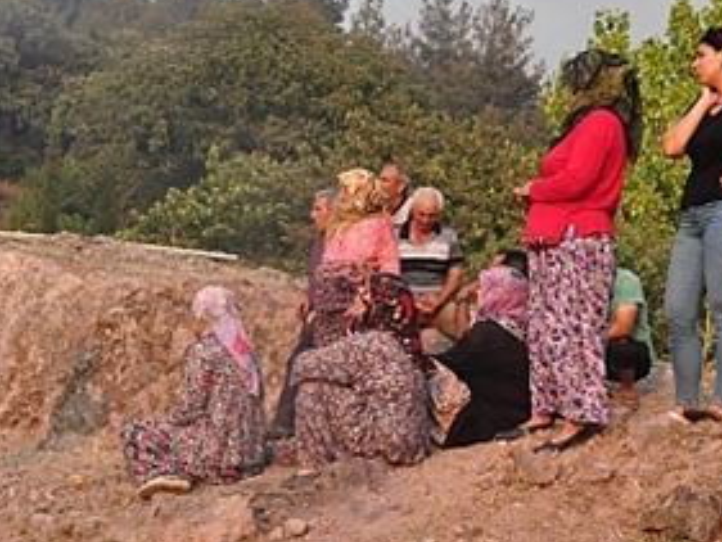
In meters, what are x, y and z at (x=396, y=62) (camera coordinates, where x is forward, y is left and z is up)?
(32.34, -0.52, 3.01)

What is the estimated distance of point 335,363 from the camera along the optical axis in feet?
25.5

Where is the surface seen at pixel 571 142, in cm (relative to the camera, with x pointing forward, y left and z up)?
(732, -68, 42)

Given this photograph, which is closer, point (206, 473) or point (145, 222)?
point (206, 473)

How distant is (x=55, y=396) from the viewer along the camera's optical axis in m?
12.5

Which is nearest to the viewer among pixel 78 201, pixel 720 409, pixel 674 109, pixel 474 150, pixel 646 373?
pixel 720 409

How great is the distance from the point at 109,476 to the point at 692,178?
259cm

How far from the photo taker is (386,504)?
7329 millimetres

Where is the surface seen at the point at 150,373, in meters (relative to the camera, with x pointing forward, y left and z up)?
(12.10, 1.14, -0.56)

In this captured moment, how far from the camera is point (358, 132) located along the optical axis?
25.8m

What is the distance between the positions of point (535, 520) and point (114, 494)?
1.69 m

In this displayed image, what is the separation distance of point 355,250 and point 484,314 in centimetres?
60

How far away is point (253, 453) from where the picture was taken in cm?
792

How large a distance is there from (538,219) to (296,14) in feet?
82.4

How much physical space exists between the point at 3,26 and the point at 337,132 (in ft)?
36.5

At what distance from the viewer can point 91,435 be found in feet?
38.8

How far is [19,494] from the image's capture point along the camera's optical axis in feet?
26.9

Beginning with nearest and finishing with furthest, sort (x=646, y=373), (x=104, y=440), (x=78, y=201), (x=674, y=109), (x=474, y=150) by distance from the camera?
(x=646, y=373), (x=104, y=440), (x=674, y=109), (x=474, y=150), (x=78, y=201)

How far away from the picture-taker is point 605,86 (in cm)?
736

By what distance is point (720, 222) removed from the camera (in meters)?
7.10

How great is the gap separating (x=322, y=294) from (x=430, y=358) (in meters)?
0.50

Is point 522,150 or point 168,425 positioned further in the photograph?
point 522,150
